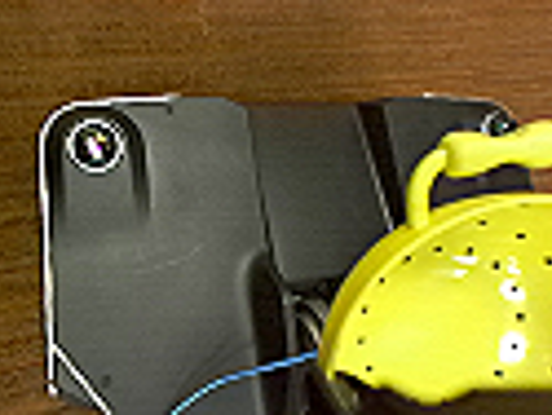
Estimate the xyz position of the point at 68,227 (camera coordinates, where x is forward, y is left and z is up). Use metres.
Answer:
(0.388, 0.207, -0.020)

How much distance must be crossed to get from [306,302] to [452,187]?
0.292 meters

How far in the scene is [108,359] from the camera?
1.229 ft

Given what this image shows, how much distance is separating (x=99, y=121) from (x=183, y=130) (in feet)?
0.292

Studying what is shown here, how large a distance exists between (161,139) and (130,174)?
0.053m

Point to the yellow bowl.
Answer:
[479, 320]

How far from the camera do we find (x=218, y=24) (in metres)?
0.664

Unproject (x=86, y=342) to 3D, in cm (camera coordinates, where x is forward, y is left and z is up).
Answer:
(37.3, 18.2, -12.9)

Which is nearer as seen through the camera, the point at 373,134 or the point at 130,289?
the point at 130,289

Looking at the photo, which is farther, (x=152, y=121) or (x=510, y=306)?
(x=152, y=121)

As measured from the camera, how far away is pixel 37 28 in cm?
55.4

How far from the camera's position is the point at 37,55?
524 millimetres

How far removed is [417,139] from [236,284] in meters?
0.321

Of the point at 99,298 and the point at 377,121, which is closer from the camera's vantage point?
the point at 99,298

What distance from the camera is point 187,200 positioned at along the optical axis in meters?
0.431

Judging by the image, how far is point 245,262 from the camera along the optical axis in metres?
0.432

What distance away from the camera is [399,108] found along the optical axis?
0.563 metres

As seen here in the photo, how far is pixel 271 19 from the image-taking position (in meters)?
0.691
